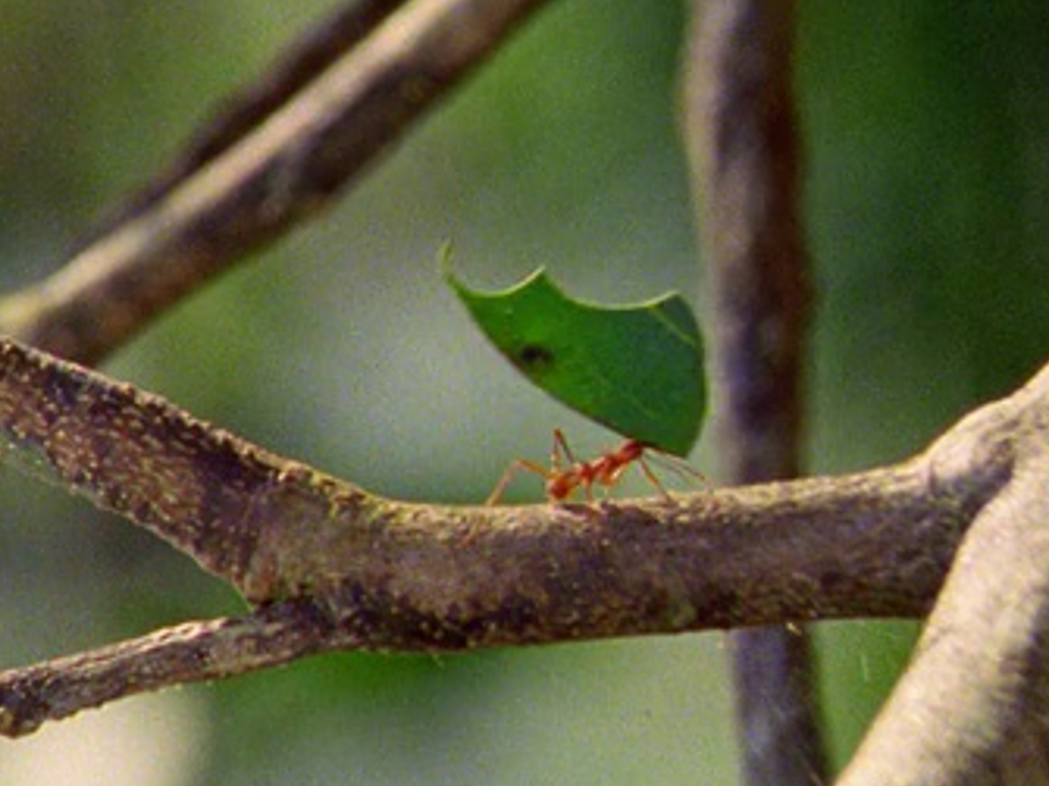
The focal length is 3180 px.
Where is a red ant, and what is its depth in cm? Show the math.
Position in the image: (593, 468)
Opposite edges: (502, 477), (687, 465)
Size in the image = sqrt((687 - 502)^2 + (477 - 465)^2) = 185 px
Physical size ≈ 1.1 cm
Depth = focal length * physical size / size in the image = 3180 * 1.1 / 185 = 18.9 cm
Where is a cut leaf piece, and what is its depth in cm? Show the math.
Position in the image: (602, 355)
Opposite edges: (439, 267), (706, 405)
Size in the image = sqrt((706 - 439)^2 + (405 - 267)^2) = 301 px
Physical size ≈ 1.6 cm
Depth = focal length * physical size / size in the image = 3180 * 1.6 / 301 = 16.9 cm
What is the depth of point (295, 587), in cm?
16.0
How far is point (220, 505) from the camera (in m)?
0.161
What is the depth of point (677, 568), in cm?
15.9
